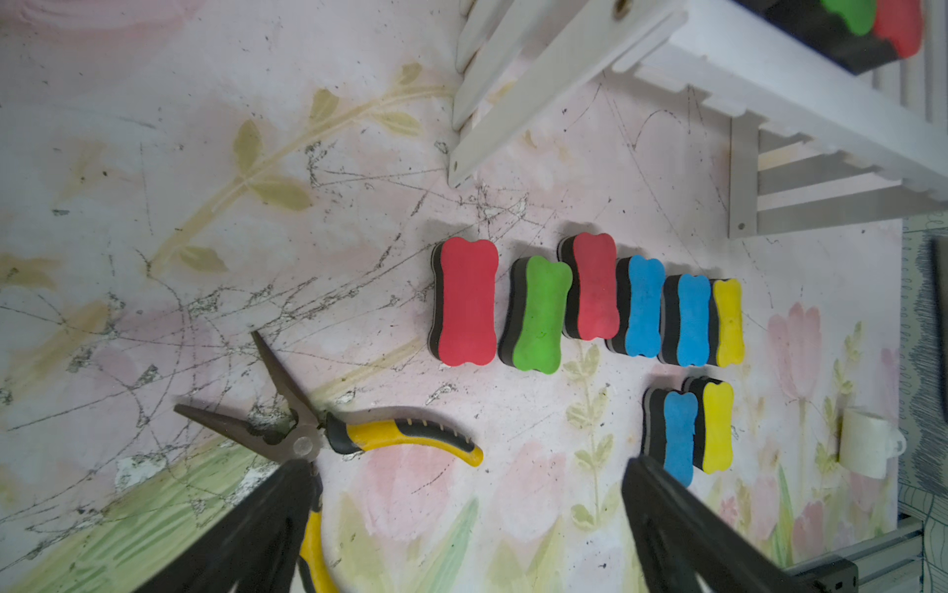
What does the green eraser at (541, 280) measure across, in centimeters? about 3.8 cm
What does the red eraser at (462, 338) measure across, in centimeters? about 3.6 cm
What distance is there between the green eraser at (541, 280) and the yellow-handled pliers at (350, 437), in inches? about 5.6 in
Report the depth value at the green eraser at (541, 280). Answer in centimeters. about 21.9 cm
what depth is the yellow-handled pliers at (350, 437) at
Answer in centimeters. about 17.8 cm
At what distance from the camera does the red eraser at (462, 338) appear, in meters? about 0.197 m
